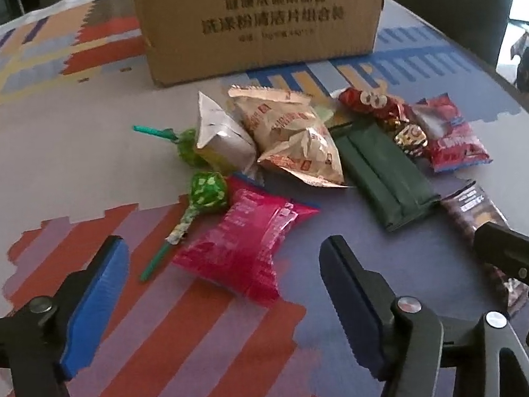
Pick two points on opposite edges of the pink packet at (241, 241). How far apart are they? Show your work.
Actual span ≈ 5.3 cm
Opposite edges: (222, 286), (263, 193)
Span in the image = √((263 − 222)² + (286 − 193)²) = 102 px
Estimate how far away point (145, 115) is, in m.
0.276
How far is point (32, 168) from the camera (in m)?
0.244
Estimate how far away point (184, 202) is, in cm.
20.7
